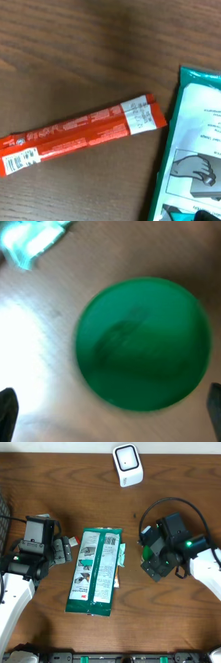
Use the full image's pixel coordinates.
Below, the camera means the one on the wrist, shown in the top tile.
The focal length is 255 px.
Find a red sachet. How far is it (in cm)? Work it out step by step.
Location: (79, 134)
Opposite edges: (73, 119), (82, 148)
Apparent size = sqrt((82 - 73)^2 + (148 - 119)^2) = 30 px
True size: about 2.8 cm
Distance from the camera = focal length * true size / apparent size = 255 * 2.8 / 30 = 23.8 cm
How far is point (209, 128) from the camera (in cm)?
21.1
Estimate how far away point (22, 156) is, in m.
0.23
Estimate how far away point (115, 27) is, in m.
0.25
